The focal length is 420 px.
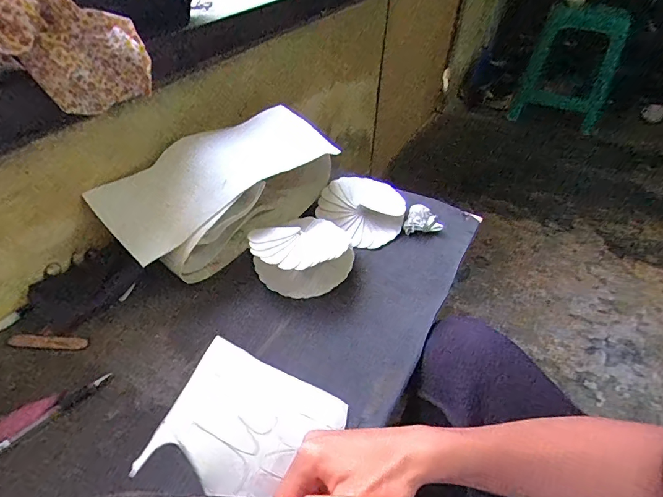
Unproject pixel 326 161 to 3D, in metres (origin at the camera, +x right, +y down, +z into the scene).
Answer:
(-0.007, -0.138, 0.665)

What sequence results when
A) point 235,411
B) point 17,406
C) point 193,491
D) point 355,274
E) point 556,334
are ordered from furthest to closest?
1. point 556,334
2. point 355,274
3. point 17,406
4. point 235,411
5. point 193,491

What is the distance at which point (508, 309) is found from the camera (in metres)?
1.13

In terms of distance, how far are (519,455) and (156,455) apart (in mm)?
289

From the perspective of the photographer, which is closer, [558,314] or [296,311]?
[296,311]

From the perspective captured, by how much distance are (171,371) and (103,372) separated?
0.241ft

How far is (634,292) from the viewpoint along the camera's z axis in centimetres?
115.7

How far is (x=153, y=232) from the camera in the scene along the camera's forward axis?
542 mm

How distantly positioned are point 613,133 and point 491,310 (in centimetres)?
113.3

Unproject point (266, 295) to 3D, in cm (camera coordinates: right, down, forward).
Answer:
(-8.7, 6.3, 56.3)

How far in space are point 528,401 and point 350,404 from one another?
0.630ft

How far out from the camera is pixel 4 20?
0.38 metres

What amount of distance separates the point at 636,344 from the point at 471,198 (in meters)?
0.69

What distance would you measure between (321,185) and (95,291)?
35.9 cm

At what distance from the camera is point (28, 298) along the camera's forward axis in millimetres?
517

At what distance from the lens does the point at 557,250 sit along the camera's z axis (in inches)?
50.53

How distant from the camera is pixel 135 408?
0.44 meters

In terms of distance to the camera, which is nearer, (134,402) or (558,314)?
(134,402)

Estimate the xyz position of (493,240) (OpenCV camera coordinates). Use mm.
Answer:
(510, -26, 1324)

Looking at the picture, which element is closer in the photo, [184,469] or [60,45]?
[184,469]

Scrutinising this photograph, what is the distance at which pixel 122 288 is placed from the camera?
21.95 inches

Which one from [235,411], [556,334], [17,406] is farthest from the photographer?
[556,334]

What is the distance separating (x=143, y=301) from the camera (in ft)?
1.79
